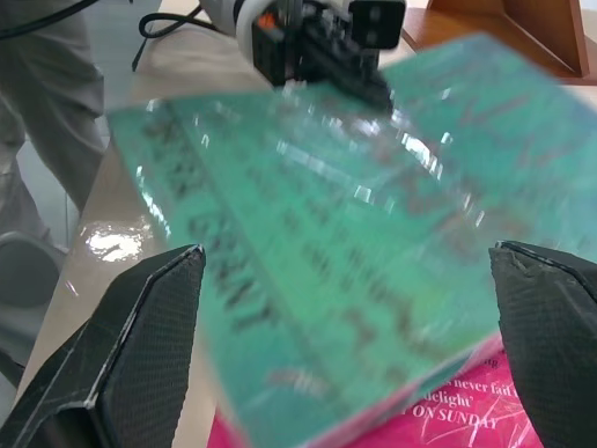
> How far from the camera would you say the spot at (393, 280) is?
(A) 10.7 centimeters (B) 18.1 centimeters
B
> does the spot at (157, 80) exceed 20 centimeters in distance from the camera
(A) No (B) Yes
B
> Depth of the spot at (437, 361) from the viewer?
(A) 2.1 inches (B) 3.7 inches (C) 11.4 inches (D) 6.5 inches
D
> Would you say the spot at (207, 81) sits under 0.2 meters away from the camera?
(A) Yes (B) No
B
